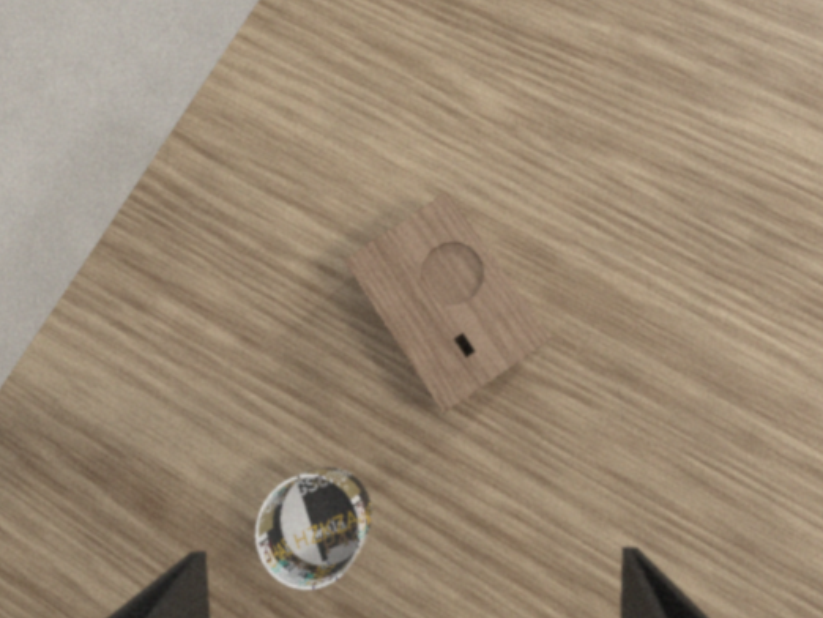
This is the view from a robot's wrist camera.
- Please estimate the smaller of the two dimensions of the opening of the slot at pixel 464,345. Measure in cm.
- 0.6 centimeters
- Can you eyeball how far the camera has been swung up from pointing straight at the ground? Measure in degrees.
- 10°
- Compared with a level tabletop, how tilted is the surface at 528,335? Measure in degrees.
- 0°
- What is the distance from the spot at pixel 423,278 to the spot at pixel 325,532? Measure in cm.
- 13.9 centimeters
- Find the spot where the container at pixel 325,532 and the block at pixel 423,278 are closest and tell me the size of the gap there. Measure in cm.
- 5.7 centimeters
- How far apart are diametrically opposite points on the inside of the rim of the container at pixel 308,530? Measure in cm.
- 4.8 centimeters
